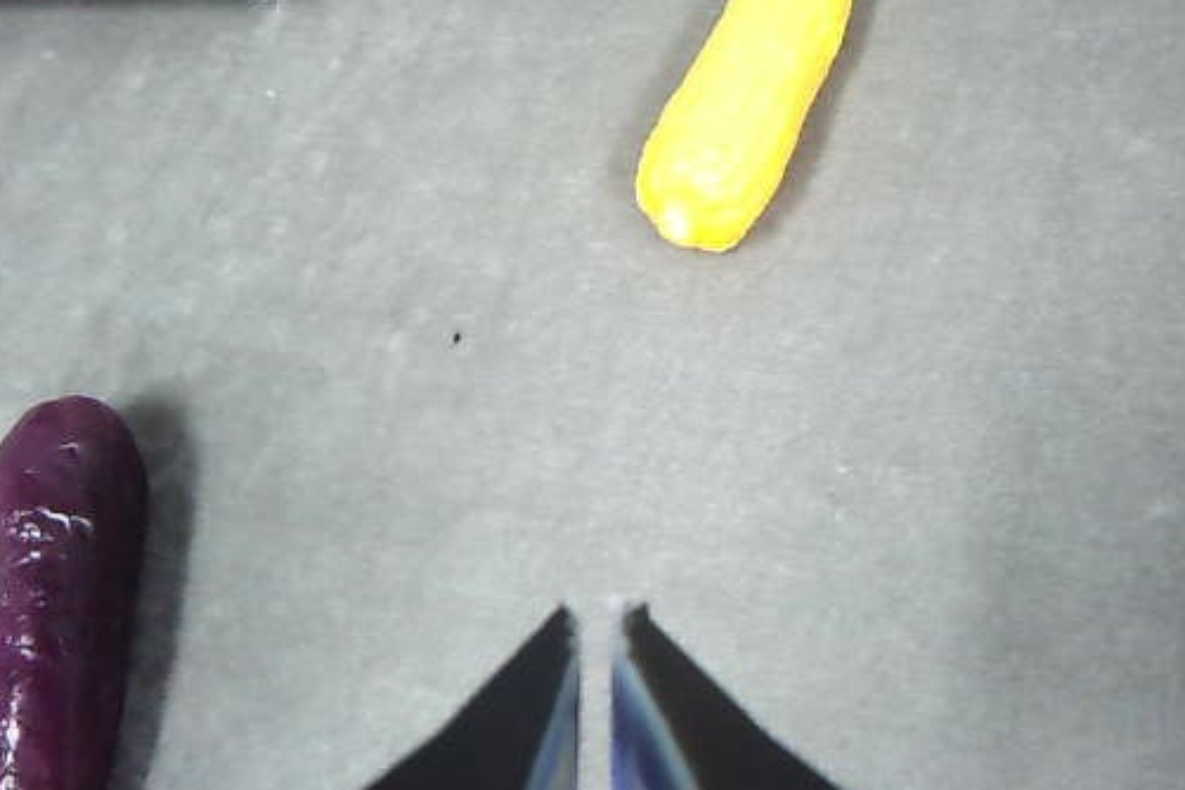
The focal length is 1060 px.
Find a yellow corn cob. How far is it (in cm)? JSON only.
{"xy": [717, 150], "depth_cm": 33.1}
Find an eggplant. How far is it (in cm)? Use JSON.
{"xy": [65, 474], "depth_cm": 32.8}
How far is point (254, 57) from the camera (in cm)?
44.2
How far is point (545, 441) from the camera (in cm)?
34.6
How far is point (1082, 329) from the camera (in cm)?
32.6
